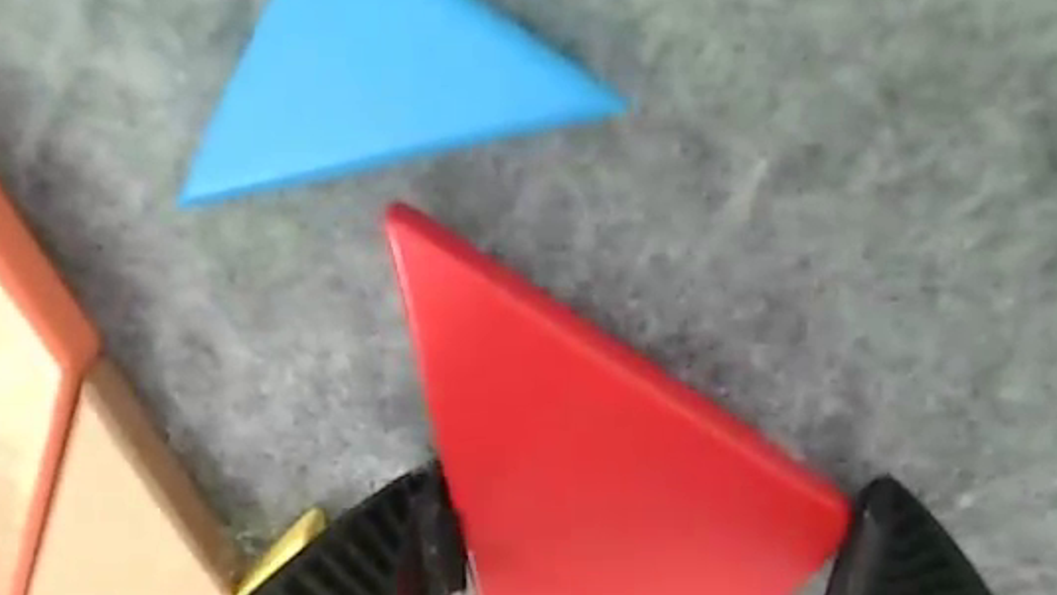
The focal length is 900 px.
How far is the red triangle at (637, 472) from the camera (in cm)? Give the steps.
Real size ≈ 3.8 cm
Edges: (461, 517), (764, 440)
Size in pixels = √((764 - 461)² + (517 - 440)²) = 313 px
Distance = focal length × real size / size in pixels = 900 × 3.8 / 313 = 10.9 cm
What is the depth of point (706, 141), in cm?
9.9
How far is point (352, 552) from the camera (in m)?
0.10
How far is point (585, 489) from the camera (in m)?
0.11
